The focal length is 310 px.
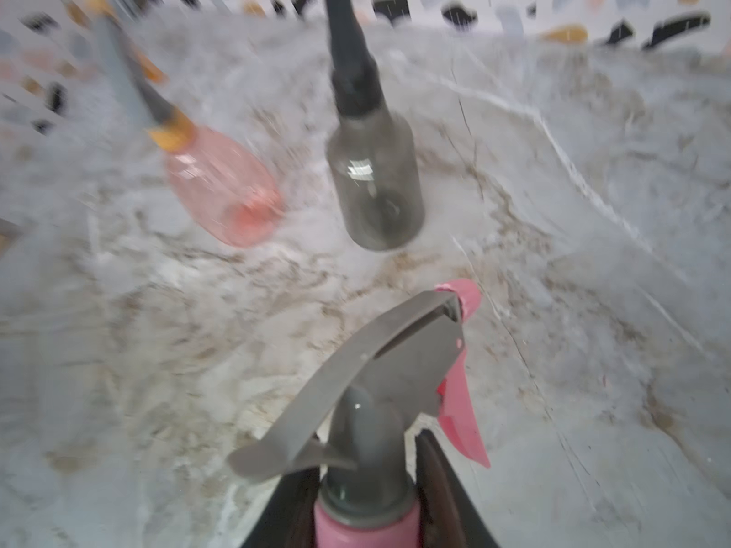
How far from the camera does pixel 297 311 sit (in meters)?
0.31

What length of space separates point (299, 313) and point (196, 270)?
0.14m

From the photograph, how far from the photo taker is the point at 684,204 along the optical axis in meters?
0.28

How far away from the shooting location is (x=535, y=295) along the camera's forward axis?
275mm

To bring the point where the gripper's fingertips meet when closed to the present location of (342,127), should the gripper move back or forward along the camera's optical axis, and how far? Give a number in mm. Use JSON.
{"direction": "forward", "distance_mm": 116}

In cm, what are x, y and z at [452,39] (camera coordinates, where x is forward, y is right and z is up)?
(41.1, 11.7, 29.5)

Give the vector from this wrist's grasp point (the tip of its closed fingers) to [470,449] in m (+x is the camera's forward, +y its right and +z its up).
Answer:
(0.034, 0.043, -0.019)

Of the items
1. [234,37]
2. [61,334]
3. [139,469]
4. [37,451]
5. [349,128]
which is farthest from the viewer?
[234,37]

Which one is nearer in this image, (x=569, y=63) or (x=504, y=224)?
(x=504, y=224)

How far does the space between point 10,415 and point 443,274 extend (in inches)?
18.42

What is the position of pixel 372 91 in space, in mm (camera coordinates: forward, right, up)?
(188, 4, 105)

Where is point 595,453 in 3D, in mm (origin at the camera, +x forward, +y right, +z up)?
(228, 172, -125)

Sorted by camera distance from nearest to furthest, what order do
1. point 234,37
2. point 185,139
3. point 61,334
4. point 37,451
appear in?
point 185,139 → point 37,451 → point 61,334 → point 234,37

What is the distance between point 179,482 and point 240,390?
8.5 cm

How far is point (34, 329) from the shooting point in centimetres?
35.9

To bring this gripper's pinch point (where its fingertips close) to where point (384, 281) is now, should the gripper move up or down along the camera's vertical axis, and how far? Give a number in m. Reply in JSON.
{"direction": "up", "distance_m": 0.043}

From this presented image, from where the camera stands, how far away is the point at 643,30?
359 mm

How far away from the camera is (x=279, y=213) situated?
34.7 centimetres

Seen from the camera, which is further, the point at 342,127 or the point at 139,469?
the point at 139,469

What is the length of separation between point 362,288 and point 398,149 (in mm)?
131

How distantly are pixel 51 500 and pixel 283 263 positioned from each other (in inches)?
11.46

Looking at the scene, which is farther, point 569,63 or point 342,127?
point 569,63

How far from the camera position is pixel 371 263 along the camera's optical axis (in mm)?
314

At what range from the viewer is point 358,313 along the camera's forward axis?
0.30 meters

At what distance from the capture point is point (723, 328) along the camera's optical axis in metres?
0.24

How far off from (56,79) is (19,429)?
0.56 meters

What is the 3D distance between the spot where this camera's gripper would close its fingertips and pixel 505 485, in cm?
19.7
